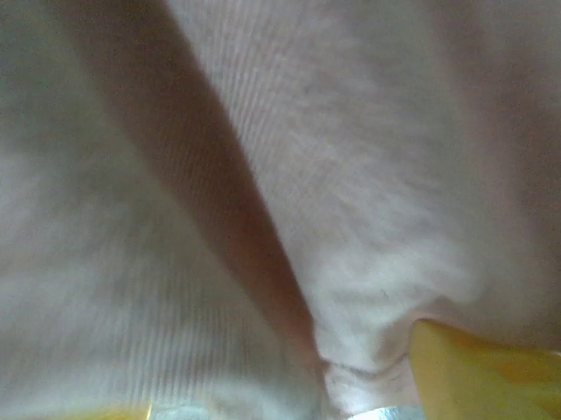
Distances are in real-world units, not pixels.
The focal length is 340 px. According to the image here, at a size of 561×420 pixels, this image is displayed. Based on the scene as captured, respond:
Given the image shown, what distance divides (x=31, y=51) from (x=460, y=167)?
0.09 meters

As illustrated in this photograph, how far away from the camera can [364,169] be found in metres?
0.08

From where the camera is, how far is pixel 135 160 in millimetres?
79

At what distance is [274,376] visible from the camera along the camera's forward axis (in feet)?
0.31

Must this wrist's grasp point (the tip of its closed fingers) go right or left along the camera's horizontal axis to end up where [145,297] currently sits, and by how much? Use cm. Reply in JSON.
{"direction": "left", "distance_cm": 3.0}

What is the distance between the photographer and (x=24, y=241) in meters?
0.07

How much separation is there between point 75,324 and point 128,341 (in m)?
0.01

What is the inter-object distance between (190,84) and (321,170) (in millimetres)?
36

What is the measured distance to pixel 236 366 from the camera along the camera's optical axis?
0.09 m

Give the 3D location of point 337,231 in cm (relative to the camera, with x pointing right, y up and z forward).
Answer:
(1.4, -0.5, 8.7)

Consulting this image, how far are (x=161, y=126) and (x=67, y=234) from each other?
0.03 meters

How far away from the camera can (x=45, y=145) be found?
0.231 ft

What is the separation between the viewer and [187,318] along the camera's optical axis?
7.8 cm

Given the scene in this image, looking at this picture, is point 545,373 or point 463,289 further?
point 463,289

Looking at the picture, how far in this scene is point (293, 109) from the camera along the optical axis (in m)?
0.08

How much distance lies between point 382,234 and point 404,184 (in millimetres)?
14

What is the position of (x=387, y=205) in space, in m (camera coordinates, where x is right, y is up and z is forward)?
(0.025, 0.001, 0.081)

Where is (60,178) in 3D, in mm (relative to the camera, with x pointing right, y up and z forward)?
(-46, 7, 71)

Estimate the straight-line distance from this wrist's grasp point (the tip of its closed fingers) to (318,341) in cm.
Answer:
1.6

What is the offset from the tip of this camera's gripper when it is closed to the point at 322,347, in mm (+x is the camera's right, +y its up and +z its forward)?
(12, -7, 13)

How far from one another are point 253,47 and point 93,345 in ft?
0.23

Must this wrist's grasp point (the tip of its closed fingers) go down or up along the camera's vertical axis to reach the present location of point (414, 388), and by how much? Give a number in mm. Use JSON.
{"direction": "down", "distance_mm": 20}

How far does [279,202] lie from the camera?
0.09 m
